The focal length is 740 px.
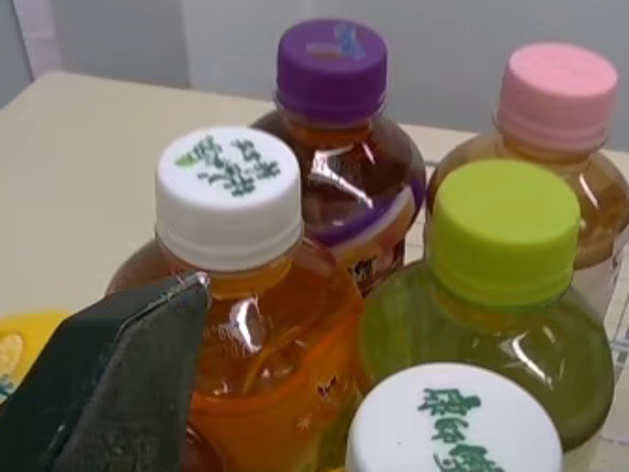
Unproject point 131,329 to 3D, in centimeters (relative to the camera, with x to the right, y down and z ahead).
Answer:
(-1.9, 1.0, 7.8)

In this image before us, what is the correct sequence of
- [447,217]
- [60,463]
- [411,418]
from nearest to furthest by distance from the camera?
[60,463] < [411,418] < [447,217]

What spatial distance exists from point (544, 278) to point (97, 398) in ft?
0.32

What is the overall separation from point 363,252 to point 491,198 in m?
0.08

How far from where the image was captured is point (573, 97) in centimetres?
17.7

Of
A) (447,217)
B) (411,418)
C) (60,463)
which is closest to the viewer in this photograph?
(60,463)

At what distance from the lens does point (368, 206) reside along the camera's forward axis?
210 millimetres

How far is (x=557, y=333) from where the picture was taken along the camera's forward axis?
0.15 m

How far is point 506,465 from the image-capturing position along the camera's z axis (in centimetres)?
8.9

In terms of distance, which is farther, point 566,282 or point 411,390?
point 566,282

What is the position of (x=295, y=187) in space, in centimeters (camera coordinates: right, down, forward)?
(-0.4, -1.0, 15.3)

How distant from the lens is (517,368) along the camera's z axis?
0.492ft

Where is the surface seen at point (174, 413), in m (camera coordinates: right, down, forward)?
(-0.016, 0.021, 0.089)

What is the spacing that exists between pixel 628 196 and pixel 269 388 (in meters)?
0.12

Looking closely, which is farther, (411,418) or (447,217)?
(447,217)

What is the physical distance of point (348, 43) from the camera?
198 millimetres

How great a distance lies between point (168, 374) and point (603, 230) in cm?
14.7

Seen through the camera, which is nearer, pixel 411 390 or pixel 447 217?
pixel 411 390

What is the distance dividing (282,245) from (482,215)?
0.139 ft

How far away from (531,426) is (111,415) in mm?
52

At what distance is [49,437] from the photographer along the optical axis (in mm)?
64

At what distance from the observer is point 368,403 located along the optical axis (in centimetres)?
9.7

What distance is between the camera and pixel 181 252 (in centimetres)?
15.1
